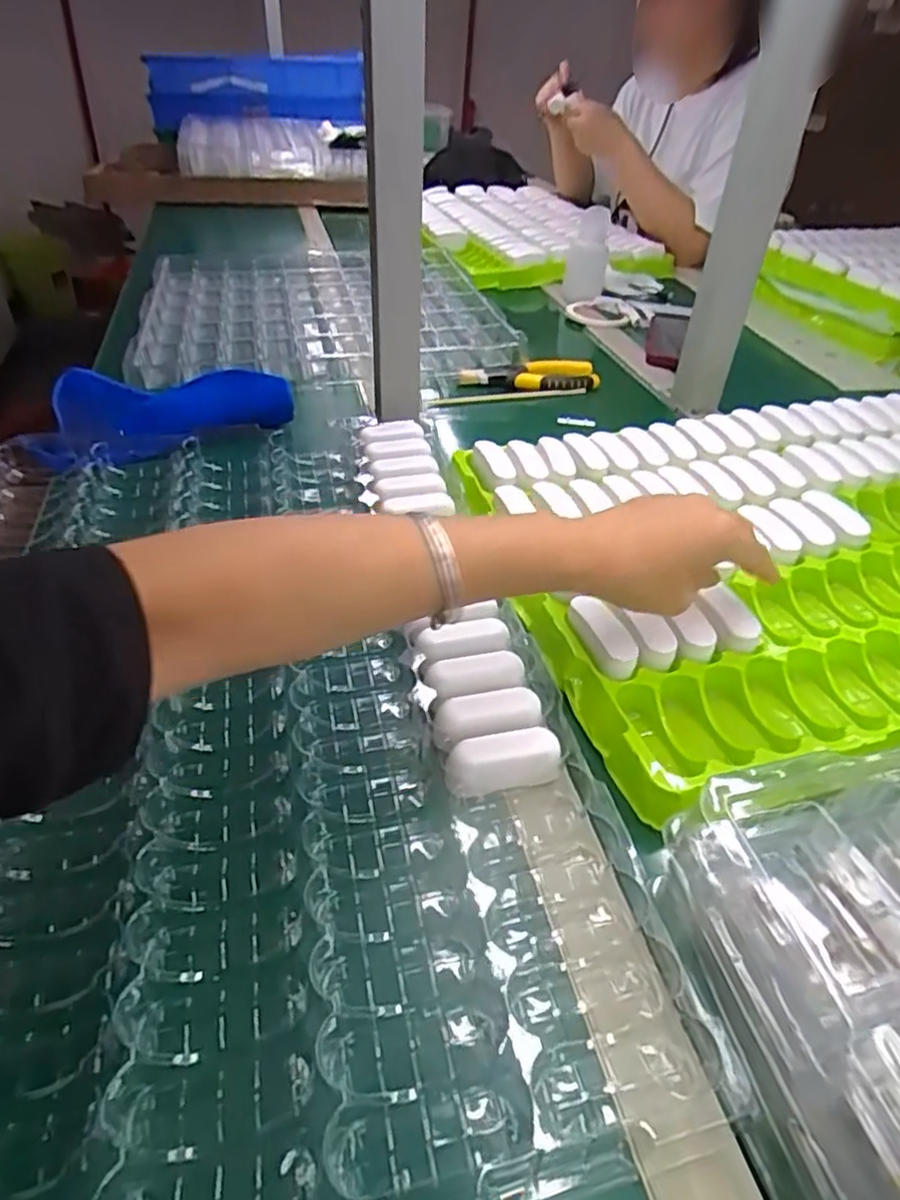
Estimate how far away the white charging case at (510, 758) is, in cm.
37.8
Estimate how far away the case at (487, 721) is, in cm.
39.7
